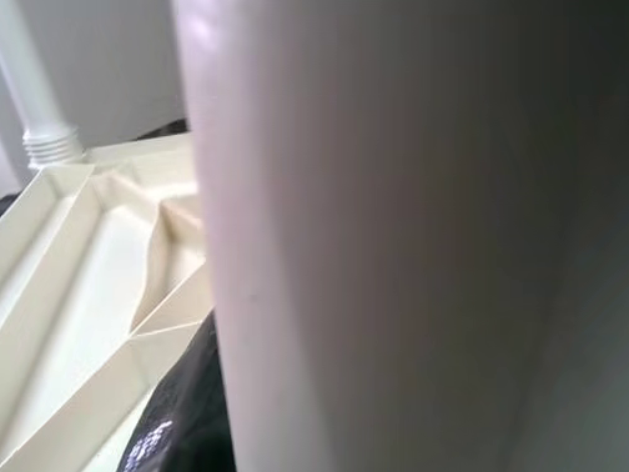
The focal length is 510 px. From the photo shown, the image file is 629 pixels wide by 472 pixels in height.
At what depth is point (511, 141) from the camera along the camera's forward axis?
0.047 metres

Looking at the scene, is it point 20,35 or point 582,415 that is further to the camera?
point 20,35

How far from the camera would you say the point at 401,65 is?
48 mm

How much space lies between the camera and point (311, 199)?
5.5cm

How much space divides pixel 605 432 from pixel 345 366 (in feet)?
0.112

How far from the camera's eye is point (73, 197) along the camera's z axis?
45.5 cm

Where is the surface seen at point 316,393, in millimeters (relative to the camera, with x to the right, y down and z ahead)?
(0, 19, 60)

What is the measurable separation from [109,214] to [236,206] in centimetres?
40.0

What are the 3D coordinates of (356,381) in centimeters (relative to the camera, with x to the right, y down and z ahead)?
(0.5, 1.7, 5.8)

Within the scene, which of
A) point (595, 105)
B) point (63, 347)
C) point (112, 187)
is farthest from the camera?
point (112, 187)

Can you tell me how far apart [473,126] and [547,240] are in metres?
0.014

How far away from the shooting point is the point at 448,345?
5.5 cm

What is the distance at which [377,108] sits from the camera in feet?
0.163

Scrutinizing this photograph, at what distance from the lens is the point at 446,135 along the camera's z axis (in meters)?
0.048

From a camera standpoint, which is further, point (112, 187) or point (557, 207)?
point (112, 187)

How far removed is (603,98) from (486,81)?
11 mm

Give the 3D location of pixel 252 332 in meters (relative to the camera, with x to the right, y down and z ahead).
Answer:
(-0.008, 0.012, 0.064)

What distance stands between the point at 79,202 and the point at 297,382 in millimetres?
400

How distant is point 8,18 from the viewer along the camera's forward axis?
0.445 meters

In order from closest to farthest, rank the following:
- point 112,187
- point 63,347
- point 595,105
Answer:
point 595,105
point 63,347
point 112,187

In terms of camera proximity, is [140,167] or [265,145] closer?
[265,145]

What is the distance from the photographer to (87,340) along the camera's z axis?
27.9 centimetres

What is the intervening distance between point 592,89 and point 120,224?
40.7cm
